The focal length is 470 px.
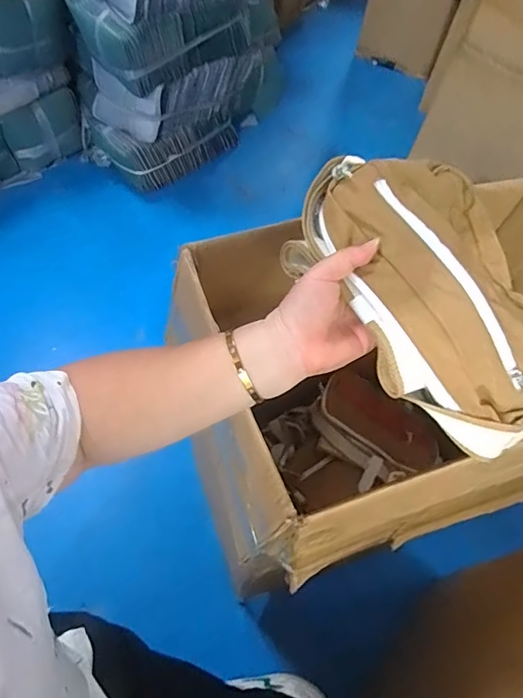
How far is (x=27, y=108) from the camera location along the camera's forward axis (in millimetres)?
1609

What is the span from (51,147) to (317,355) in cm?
179.7

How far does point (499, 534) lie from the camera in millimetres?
1402

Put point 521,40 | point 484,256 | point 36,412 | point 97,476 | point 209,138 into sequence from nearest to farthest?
point 36,412 → point 484,256 → point 97,476 → point 521,40 → point 209,138

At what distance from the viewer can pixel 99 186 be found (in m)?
1.77

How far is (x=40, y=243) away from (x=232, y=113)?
2.938ft

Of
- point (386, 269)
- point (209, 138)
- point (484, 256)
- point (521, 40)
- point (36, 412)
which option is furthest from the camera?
point (209, 138)

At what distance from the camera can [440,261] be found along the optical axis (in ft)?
1.30

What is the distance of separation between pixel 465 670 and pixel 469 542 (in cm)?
77.4

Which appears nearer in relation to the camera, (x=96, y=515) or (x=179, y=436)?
(x=179, y=436)

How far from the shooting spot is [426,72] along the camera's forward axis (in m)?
2.26

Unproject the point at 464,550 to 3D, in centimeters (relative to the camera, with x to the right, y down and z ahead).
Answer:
(56.3, 56.3, 141.2)

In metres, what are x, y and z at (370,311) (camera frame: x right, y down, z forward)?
(0.085, -0.031, 0.385)

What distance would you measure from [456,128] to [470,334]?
162.4 centimetres

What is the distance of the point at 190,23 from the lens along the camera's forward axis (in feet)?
4.31

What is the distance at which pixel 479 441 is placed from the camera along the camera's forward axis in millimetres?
386

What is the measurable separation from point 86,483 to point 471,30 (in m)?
1.74

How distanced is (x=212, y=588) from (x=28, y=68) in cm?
171.2

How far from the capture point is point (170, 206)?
1.78m

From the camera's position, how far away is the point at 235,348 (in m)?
0.38

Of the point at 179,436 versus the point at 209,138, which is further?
the point at 209,138

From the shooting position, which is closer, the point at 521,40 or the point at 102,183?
the point at 521,40

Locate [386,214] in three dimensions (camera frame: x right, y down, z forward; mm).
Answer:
(104, -115, 406)
